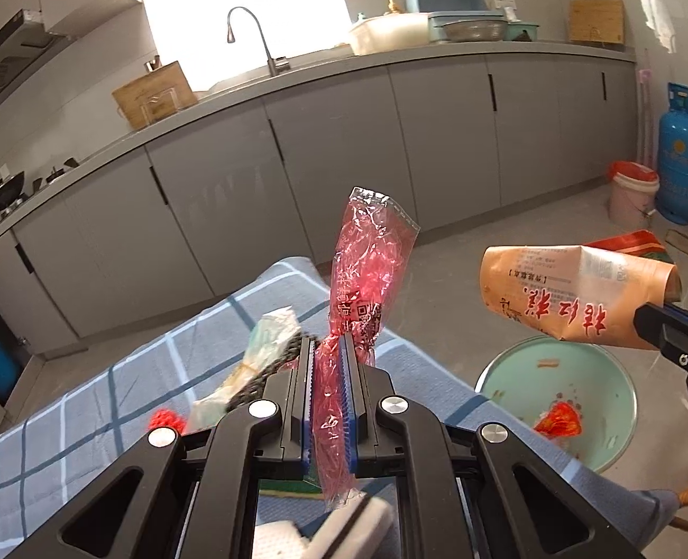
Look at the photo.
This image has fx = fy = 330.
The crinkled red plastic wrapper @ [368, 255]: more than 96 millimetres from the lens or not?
Yes.
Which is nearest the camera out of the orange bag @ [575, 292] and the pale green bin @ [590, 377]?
The orange bag.
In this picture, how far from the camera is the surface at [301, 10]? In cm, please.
114.3 centimetres.
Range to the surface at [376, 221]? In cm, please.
14.3 centimetres.
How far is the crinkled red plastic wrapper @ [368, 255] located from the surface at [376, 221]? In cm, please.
1.6 centimetres.
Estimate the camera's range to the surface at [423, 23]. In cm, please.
85.5 centimetres.
